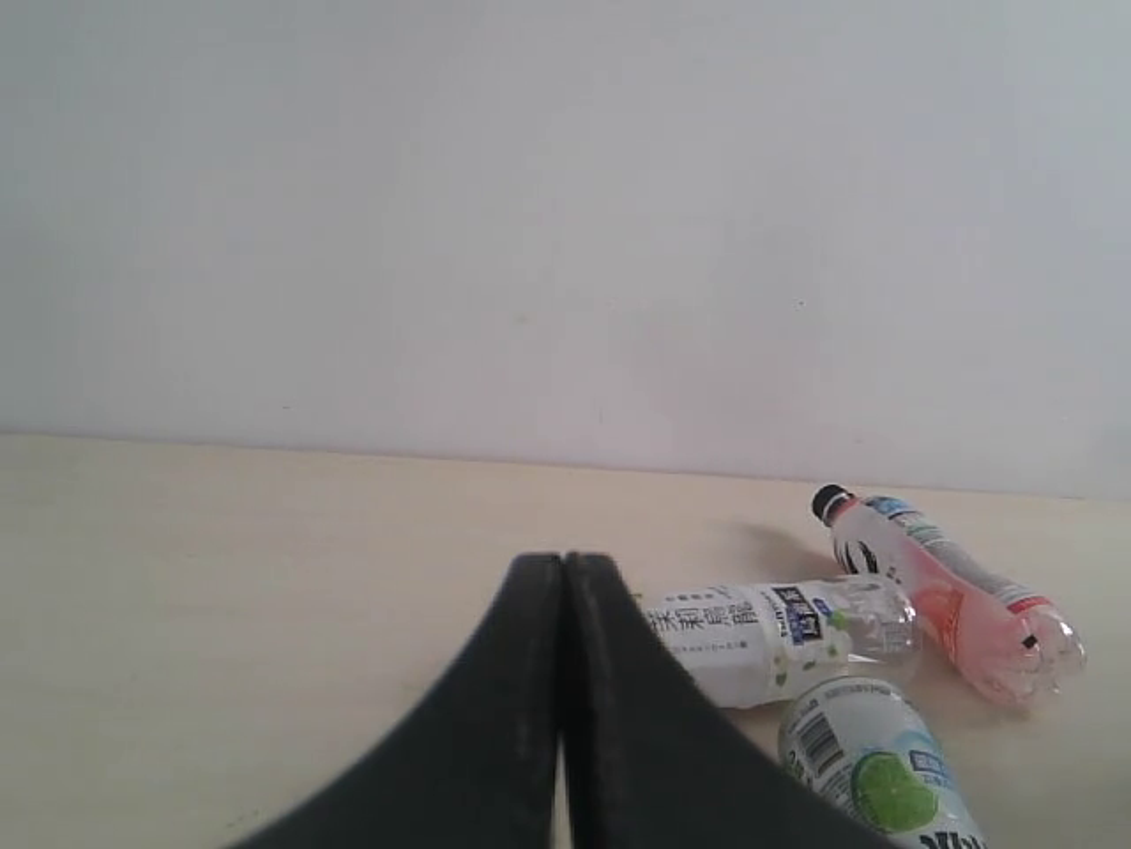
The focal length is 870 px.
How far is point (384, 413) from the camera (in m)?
0.685
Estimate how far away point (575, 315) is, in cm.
68.3
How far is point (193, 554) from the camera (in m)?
0.529
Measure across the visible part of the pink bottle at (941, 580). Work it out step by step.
True span ≈ 20.9 cm
Edge pixels: (837, 485), (1056, 685)
Span in pixels = √((1056 − 837)² + (685 − 485)²) = 297 px
